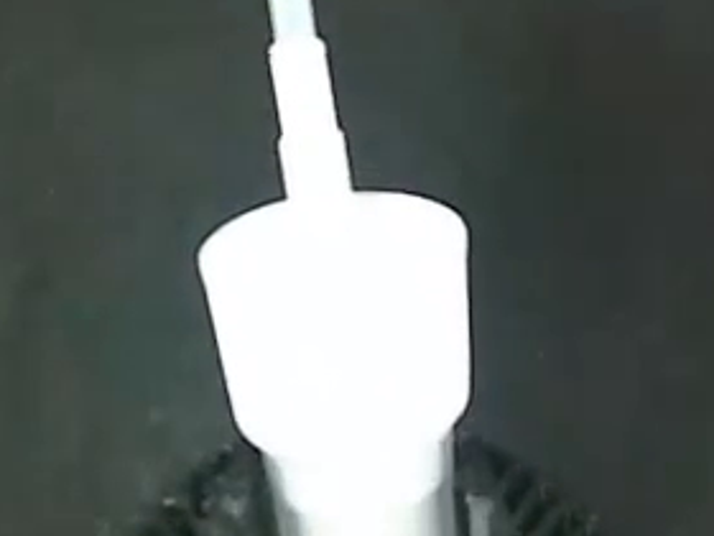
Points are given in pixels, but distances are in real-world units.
point [223, 437] / point [141, 67] distance - 0.061 meters.
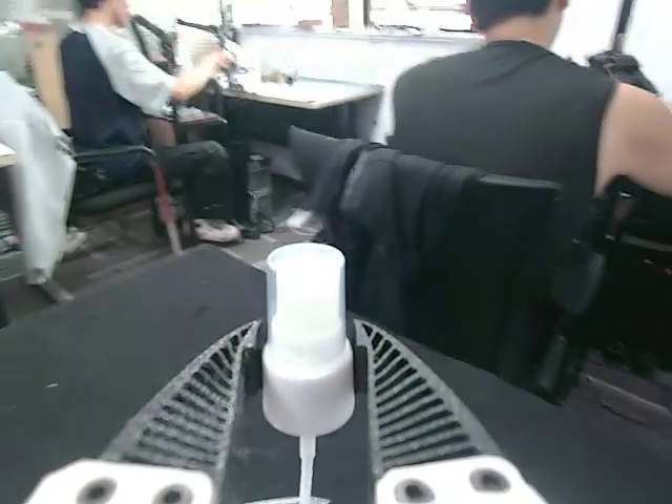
point [230, 168] / point [273, 117] distance - 0.393 meters.
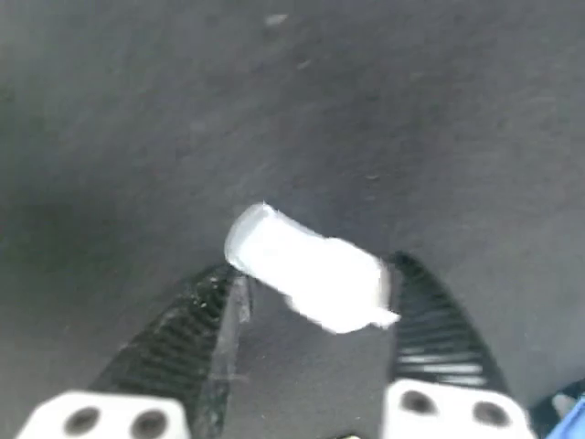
point [210, 354] / point [370, 240] distance - 0.065 meters.
